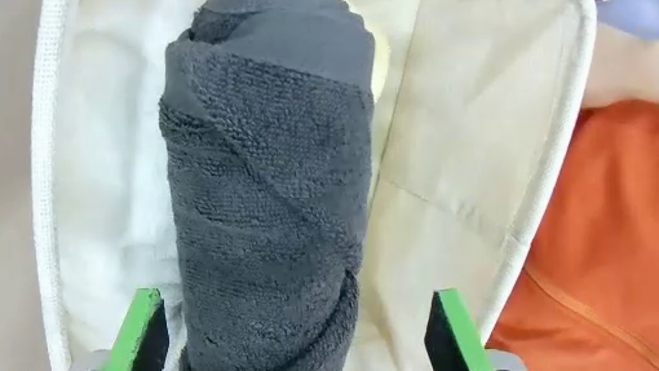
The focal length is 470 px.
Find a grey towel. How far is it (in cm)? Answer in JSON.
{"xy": [269, 102], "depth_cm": 14.0}
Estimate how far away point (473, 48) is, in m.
0.256
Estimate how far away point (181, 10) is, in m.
0.235
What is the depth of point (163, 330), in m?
0.126
